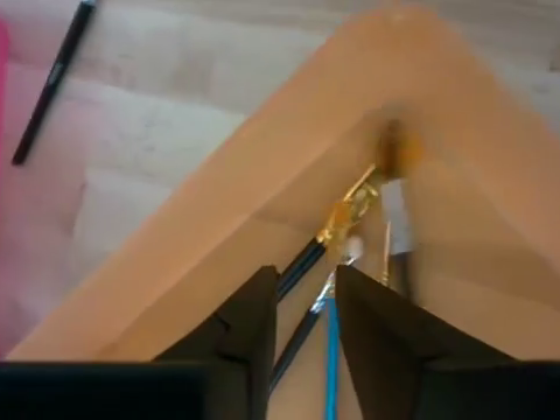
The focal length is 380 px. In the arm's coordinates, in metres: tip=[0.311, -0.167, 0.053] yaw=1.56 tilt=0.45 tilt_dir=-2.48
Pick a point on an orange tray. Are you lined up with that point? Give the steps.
Orange tray: pixel (456, 175)
Going straight down, the gripper lands at: (337, 255)
Gap right in the image ≈ 0.050 m
Gap up in the image ≈ 0.035 m
Image right, in the arm's axes = (cos(yaw), sin(yaw)) = (cos(1.56), sin(1.56)) = (0.011, 1.000)
Image up, in the arm's axes = (-sin(yaw), cos(yaw)) = (-1.000, 0.011)
Move = gap right * image right + gap up * image up = 0.050 * (0.011, 1.000) + 0.035 * (-1.000, 0.011) = (-0.034, 0.050) m
New position = tip + move = (0.311, -0.167) + (-0.034, 0.050) = (0.277, -0.117) m
Distance to move = sqrt((-0.034)^2 + 0.050^2) = 0.060 m
Lined up (within 0.02 m)? 0.060 >= 0.02, so no
